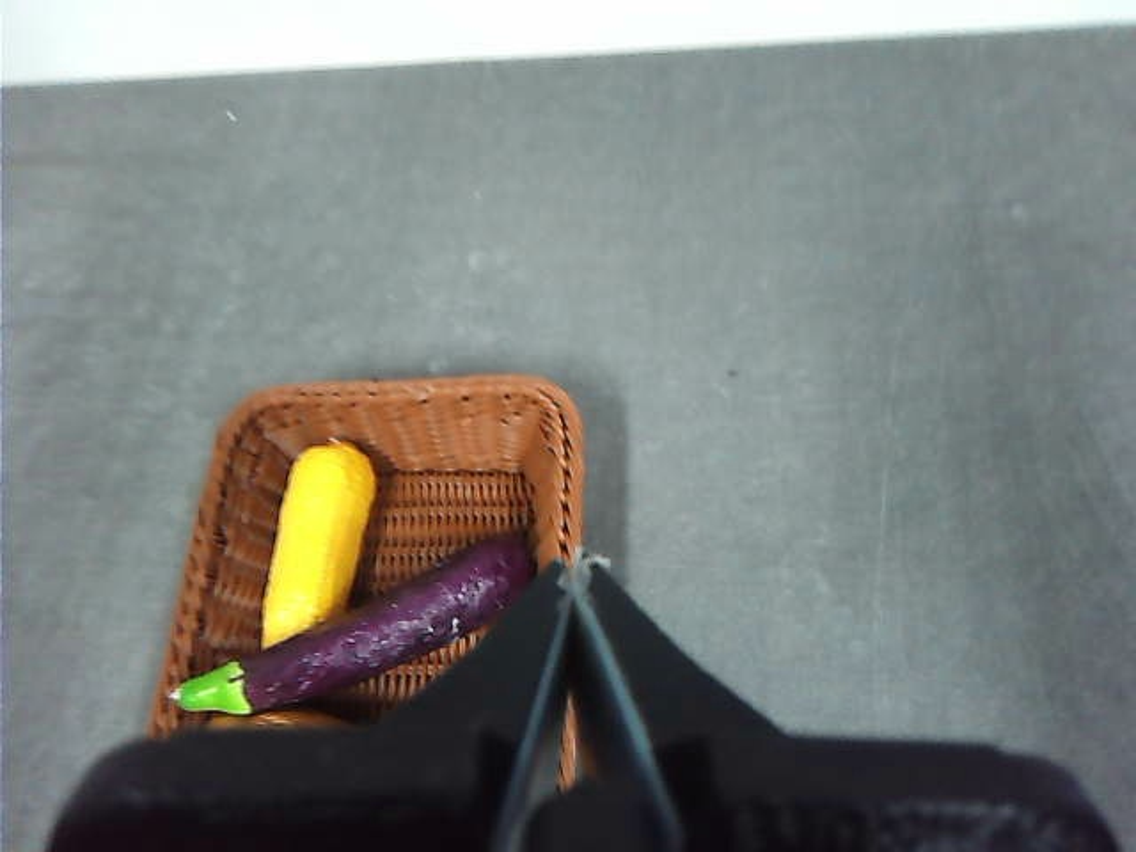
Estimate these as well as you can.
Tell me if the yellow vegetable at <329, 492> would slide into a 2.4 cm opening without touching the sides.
no
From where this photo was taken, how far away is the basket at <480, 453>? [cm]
About 44.8 cm from the camera.
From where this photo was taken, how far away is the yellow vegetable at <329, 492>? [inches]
16.3 in, roughly.
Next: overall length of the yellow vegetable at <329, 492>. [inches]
It comes to about 4.0 in.
